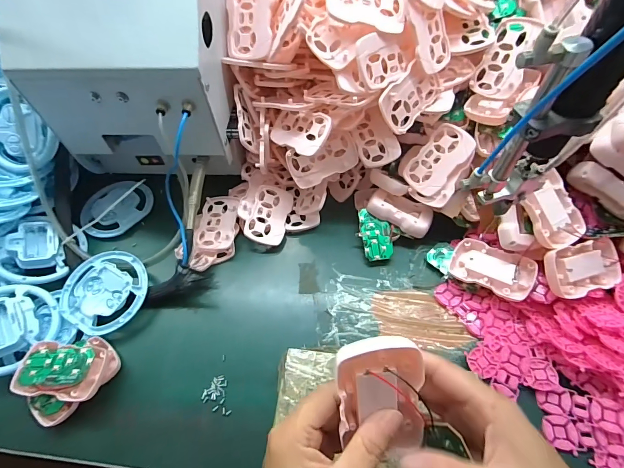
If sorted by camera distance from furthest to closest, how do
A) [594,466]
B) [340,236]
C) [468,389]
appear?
[340,236] → [594,466] → [468,389]

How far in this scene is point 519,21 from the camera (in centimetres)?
39.0

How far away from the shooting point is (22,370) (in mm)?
357

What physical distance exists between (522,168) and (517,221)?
11.5 cm

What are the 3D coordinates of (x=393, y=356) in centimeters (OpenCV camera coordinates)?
(5.0, 7.5, 20.8)

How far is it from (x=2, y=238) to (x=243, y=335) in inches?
13.44

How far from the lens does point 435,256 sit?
446 millimetres

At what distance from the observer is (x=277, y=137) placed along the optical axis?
1.432ft

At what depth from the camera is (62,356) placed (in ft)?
1.193

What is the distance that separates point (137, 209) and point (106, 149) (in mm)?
100

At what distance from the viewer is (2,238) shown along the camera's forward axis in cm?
44.0

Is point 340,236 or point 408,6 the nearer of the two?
point 408,6

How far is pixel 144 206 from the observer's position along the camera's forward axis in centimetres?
51.5

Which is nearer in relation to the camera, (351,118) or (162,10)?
(162,10)

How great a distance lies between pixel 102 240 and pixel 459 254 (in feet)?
1.618

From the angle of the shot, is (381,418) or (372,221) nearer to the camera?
(381,418)

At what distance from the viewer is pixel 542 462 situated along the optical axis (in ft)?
0.608

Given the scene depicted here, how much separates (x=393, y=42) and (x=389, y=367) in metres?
0.340

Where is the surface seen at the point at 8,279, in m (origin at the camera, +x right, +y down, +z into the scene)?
(-0.382, 0.057, 0.426)

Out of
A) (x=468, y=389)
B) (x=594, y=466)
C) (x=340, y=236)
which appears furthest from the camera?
(x=340, y=236)

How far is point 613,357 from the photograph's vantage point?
0.342 metres

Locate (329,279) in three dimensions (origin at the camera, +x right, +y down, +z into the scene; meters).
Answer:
(0.023, 0.060, 0.443)

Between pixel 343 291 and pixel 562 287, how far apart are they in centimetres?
23.9
